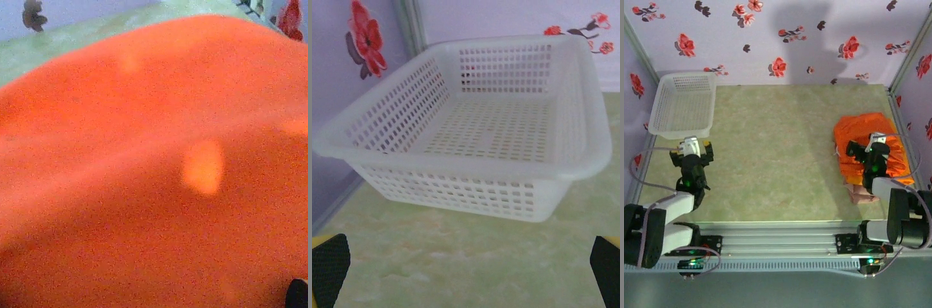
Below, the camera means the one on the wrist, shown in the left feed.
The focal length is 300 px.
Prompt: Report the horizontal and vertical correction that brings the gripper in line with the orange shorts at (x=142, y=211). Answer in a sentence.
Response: I'd say 0.0 inches to the right and 0.8 inches up.

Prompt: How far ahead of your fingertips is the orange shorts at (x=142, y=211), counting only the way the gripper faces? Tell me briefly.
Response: Looks like 0.7 inches.

